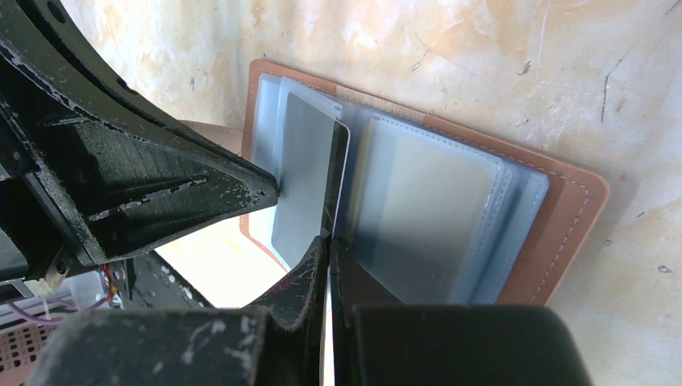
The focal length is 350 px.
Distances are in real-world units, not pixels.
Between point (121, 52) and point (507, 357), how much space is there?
38.1 centimetres

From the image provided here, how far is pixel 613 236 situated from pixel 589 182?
16mm

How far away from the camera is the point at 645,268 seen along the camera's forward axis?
90 millimetres

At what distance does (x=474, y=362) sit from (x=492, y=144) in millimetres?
91

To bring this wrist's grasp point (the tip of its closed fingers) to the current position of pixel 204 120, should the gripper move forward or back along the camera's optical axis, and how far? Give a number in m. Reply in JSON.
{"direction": "forward", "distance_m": 0.081}

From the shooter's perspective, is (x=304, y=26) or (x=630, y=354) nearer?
(x=630, y=354)

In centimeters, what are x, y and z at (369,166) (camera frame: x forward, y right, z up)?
(13.2, 1.1, 1.1)

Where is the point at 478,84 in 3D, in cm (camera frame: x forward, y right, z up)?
(11.0, 4.4, 3.5)

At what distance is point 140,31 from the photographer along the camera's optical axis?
0.28 m

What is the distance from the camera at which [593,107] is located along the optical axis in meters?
0.09

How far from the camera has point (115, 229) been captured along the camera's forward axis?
0.15m

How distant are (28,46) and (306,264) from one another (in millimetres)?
111

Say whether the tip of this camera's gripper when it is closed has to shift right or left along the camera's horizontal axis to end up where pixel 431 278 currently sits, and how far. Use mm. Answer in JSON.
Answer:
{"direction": "right", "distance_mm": 35}

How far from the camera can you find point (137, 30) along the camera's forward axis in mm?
278

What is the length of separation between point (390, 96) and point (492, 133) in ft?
0.14

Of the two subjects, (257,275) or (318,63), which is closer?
(318,63)

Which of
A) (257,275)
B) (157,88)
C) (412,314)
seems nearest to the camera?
(412,314)

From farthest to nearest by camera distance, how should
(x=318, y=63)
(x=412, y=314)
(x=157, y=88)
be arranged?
(x=157, y=88) → (x=318, y=63) → (x=412, y=314)

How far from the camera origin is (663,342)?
0.296ft

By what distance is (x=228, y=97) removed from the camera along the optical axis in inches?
8.10

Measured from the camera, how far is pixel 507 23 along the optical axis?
0.10 m

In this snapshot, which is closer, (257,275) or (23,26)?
(23,26)

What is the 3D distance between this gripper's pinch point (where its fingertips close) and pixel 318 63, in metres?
0.08

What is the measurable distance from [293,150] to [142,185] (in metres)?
0.07

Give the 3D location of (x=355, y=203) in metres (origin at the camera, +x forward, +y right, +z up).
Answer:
(0.140, 0.005, -0.003)

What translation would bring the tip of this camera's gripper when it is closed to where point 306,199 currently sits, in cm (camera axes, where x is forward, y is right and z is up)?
(1.0, -1.2, 1.8)

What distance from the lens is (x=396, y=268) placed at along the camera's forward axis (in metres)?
0.13
